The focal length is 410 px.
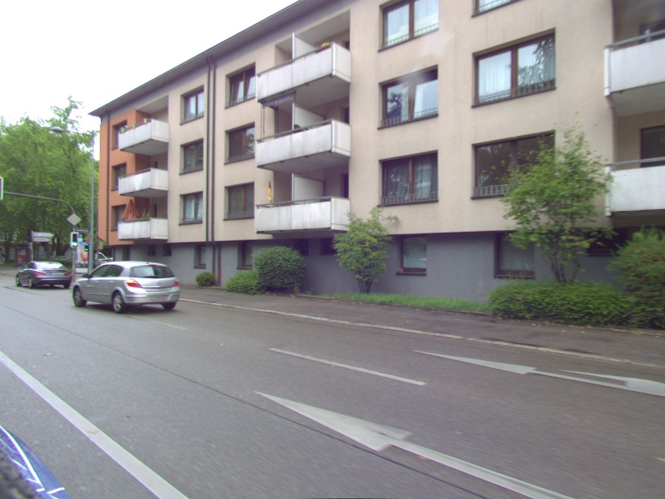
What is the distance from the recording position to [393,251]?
1480 centimetres

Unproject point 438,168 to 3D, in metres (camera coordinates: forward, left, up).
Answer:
(13.20, -3.42, 2.54)

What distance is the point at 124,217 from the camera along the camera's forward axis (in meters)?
26.6

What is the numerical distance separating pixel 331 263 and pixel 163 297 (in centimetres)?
694

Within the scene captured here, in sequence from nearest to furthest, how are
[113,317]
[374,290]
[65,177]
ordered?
1. [113,317]
2. [374,290]
3. [65,177]

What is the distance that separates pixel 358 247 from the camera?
13.9 meters

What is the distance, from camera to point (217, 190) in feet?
70.1

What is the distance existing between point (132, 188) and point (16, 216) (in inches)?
1038

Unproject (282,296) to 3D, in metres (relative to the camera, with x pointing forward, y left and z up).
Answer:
(16.58, 1.98, -1.81)

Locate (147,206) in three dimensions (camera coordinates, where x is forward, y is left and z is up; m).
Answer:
(28.05, 12.20, 2.78)

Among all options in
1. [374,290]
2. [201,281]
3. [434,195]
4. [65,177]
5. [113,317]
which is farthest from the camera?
[65,177]

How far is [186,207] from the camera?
24.2m

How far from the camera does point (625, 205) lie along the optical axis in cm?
914

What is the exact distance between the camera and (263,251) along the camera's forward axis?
17.8 meters

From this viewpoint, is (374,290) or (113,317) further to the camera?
(374,290)

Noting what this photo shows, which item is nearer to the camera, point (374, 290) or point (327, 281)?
point (374, 290)

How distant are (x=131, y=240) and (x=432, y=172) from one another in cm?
1969

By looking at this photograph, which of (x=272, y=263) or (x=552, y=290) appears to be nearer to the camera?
(x=552, y=290)

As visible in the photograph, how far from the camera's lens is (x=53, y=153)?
43190mm

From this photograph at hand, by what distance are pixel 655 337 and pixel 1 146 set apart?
52.4 m

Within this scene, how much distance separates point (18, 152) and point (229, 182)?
32.8 meters

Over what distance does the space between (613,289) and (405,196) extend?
717cm

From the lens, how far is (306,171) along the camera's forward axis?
18394 millimetres
